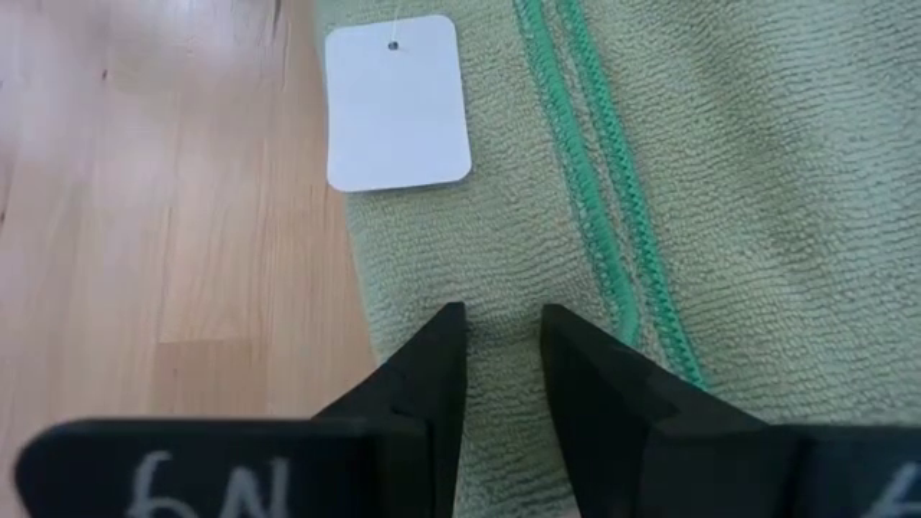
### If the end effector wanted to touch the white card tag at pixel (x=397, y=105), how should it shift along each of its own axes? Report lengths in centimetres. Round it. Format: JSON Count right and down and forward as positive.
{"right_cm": -3, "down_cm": -5, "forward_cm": 4}

